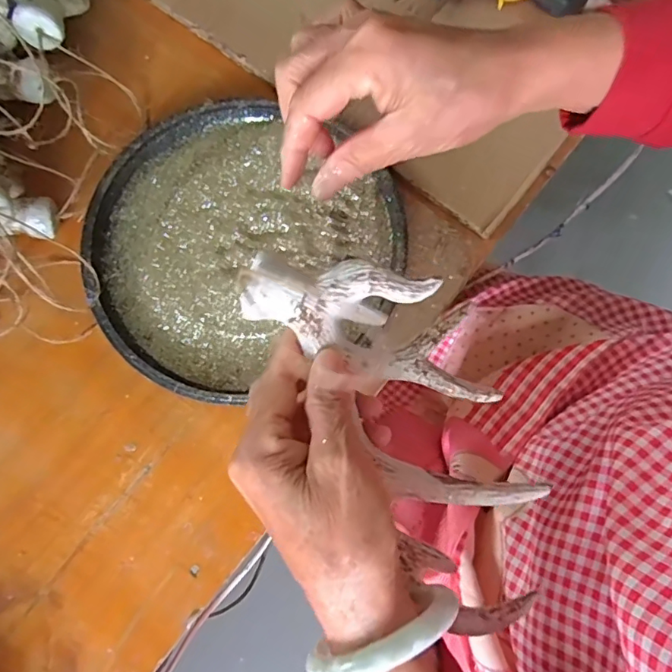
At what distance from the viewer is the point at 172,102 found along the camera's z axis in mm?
429

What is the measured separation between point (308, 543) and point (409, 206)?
273 mm

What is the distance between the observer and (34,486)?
0.35m

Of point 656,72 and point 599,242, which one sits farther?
point 599,242

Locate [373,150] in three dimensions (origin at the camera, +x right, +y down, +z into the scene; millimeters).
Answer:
(19, -94, 260)

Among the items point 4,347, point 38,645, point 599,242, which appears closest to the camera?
point 38,645

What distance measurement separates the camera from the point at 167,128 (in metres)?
0.40

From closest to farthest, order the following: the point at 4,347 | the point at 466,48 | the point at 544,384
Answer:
the point at 466,48
the point at 4,347
the point at 544,384

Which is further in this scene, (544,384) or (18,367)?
(544,384)

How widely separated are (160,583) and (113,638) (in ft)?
0.15

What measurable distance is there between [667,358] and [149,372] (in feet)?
1.27

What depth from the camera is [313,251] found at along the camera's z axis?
38.7 cm

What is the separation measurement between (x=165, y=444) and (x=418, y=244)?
237 mm

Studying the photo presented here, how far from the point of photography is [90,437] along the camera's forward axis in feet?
1.18

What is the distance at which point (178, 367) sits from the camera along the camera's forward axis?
369mm

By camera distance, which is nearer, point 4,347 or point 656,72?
point 656,72

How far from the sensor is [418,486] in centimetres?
27.7

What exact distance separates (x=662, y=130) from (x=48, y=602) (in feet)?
1.54

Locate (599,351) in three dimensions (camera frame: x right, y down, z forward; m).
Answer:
(0.210, 0.012, 0.412)

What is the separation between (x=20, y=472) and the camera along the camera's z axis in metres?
0.36

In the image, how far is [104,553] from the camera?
0.34 m

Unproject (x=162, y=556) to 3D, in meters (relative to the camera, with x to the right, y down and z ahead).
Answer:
(-0.116, 0.147, 0.343)

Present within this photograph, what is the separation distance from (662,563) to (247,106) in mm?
396
